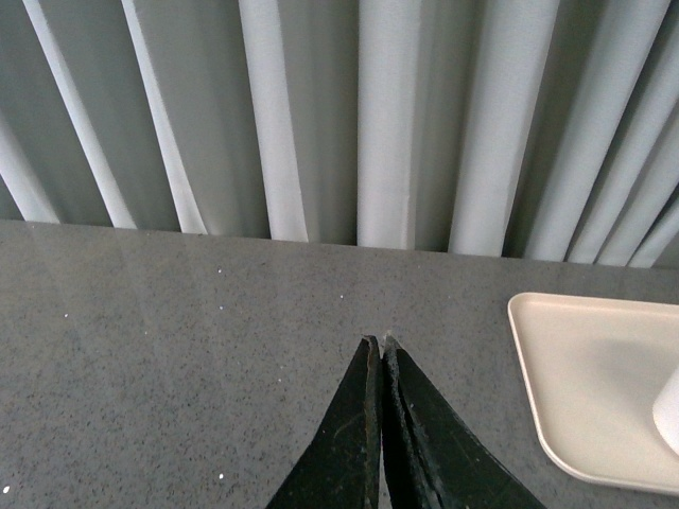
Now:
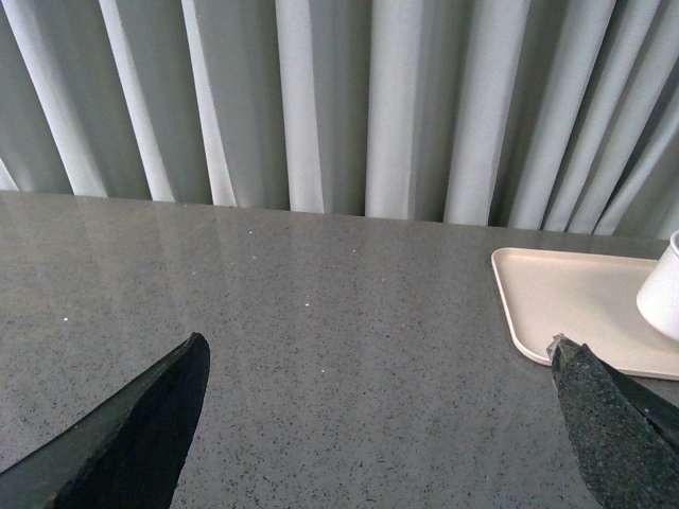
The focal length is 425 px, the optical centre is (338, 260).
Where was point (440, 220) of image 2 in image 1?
[445, 249]
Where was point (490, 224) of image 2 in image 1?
[505, 254]
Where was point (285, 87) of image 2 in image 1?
[255, 98]
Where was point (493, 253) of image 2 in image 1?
[510, 301]
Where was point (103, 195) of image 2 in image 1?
[55, 221]
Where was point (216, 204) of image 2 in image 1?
[184, 231]
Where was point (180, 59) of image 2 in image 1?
[128, 65]
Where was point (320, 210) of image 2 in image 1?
[304, 239]
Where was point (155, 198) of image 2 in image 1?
[115, 225]
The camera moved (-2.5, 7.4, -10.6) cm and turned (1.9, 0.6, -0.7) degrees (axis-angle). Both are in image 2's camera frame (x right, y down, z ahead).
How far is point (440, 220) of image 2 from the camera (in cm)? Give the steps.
In image 1: (445, 249)
Lens distortion: small
Corrected for the turn = (445, 249) rotated by (-1.9, -0.6, 0.7) degrees = (440, 264)
Shift in y = 264 − 220 = 44 px
Pixels from centre = 264 − 260 = 4 px
Depth = (focal length × move down − pixels from centre × move ahead) / shift = (425 × 7.4 − 4 × (-10.6)) / 44 = (3145 − (-42.4)) / 44 = 3187.4 / 44 = 72.4 cm
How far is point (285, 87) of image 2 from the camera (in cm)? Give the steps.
In image 1: (255, 98)
Lens distortion: small
Corrected for the turn = (255, 98) rotated by (-1.9, -0.6, 0.7) degrees = (253, 113)
Shift in x = 253 − 285 = -32 px
Pixels from centre = 253 − 338 = -85 px
Depth = (focal length × move right − pixels from centre × move ahead) / shift = (425 × (-2.5) − (-85) × (-10.6)) / (-32) = (-1062.5 − 901) / (-32) = -1963.5 / (-32) = 61.4 cm
